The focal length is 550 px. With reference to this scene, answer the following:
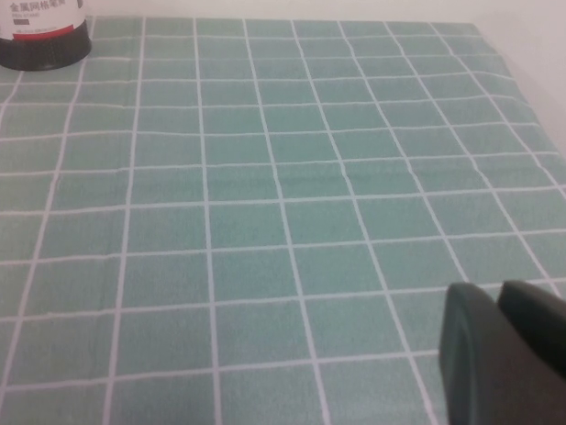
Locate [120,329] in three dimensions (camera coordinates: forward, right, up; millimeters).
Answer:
(280, -82, -59)

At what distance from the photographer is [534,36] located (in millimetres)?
617

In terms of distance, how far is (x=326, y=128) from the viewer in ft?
1.420

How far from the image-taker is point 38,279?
0.299 m

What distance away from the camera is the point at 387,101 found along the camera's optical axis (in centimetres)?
47.2

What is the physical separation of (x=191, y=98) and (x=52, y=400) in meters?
0.270

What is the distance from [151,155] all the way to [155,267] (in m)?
0.107

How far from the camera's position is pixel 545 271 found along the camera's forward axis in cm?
33.6

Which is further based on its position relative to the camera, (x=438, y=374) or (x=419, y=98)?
(x=419, y=98)

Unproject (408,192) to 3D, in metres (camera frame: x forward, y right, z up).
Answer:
(0.382, 0.087, 0.014)

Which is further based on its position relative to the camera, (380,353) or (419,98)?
(419,98)

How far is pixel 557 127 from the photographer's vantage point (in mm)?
672

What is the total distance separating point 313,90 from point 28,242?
0.864 feet

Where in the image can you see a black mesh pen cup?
[37,29]

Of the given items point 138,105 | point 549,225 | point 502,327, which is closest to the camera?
point 502,327

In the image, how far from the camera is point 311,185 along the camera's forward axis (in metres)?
0.378

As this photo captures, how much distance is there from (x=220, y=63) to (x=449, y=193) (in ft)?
0.778

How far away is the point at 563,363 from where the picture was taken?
0.261 feet
